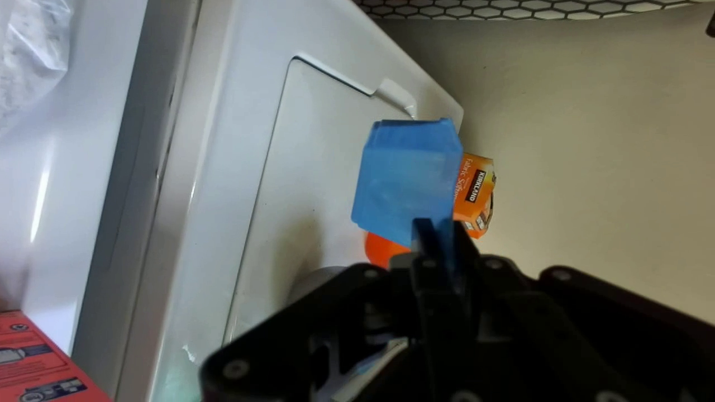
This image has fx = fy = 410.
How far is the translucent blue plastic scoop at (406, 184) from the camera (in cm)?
17.9
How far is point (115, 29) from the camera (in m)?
0.25
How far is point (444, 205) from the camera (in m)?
0.17
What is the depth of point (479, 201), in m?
0.66
